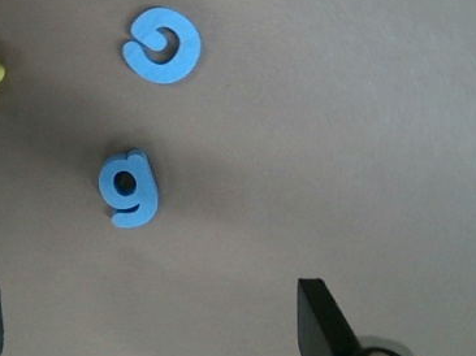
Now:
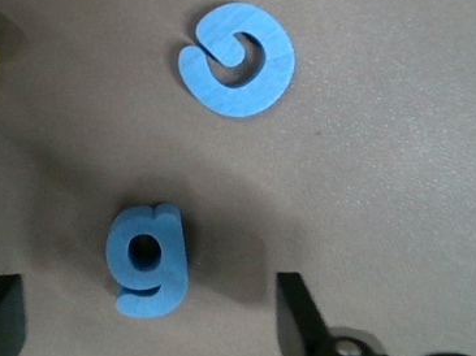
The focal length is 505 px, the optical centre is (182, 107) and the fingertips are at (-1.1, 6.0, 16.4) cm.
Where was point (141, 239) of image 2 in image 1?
[121, 174]
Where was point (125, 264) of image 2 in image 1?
[113, 193]
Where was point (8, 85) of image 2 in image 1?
[15, 87]
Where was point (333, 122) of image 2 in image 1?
[237, 77]
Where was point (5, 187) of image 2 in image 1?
[26, 157]
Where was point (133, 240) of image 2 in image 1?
[116, 176]
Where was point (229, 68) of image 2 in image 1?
[157, 51]
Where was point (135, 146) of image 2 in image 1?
[107, 113]
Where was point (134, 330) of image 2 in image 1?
[128, 238]
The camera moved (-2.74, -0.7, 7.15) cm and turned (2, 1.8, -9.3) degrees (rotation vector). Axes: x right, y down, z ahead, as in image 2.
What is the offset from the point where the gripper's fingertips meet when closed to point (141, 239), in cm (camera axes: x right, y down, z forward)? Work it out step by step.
Same point in image 1: (121, 174)
Lens distortion: small
Without the rotation = (121, 174) rotated by (-2, -1.8, 9.3) degrees = (93, 180)
Shift in y = 180 - 239 = -59 px
Pixels from centre = 180 - 107 = 73 px
Depth = (focal length * move down - pixels from centre * move ahead) / shift = (505 * (-0.7) - 73 * 7.15) / (-59) = (-353.5 - 521.95) / (-59) = -875.45 / (-59) = 14.8 cm
Right of the camera = (x - centre x) * depth / focal length = (141 - 182) * 14.8 / 505 = -1.2 cm
Down from the camera = (y - centre y) * depth / focal length = (239 - 107) * 14.8 / 505 = 3.9 cm
Offset = (right, down, depth) - fingertips = (-1.2, 3.9, 14.8) - (-1.1, 6.0, 16.4) = (-0.1, -2.1, -1.6) cm
Would closing now pinch that exact spot? no
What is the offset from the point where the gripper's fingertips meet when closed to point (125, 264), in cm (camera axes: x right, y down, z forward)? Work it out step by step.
Same point in image 1: (113, 193)
Lens distortion: small
Without the rotation = (113, 193) rotated by (-2, -1.8, 9.3) degrees = (82, 198)
Shift in y = 198 - 264 = -66 px
Pixels from centre = 198 - 107 = 91 px
Depth = (focal length * move down - pixels from centre * move ahead) / shift = (505 * (-0.7) - 91 * 7.15) / (-66) = (-353.5 - 650.65) / (-66) = -1004.15 / (-66) = 15.2 cm
Right of the camera = (x - centre x) * depth / focal length = (125 - 182) * 15.2 / 505 = -1.7 cm
Down from the camera = (y - centre y) * depth / focal length = (264 - 107) * 15.2 / 505 = 4.7 cm
Offset = (right, down, depth) - fingertips = (-1.7, 4.7, 15.2) - (-1.1, 6.0, 16.4) = (-0.6, -1.3, -1.2) cm
Would closing now pinch that exact spot? maybe
